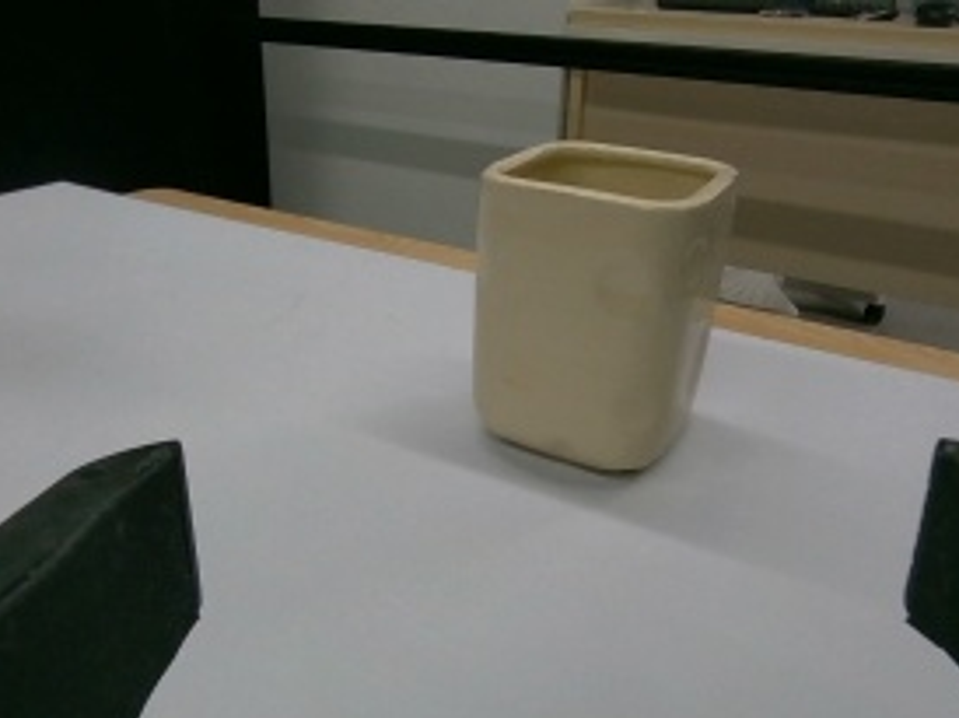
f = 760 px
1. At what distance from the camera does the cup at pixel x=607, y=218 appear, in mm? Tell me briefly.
244 millimetres or so.
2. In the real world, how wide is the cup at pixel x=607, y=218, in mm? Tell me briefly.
87 millimetres wide.
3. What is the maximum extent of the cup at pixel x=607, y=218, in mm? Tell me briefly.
Roughly 128 millimetres.
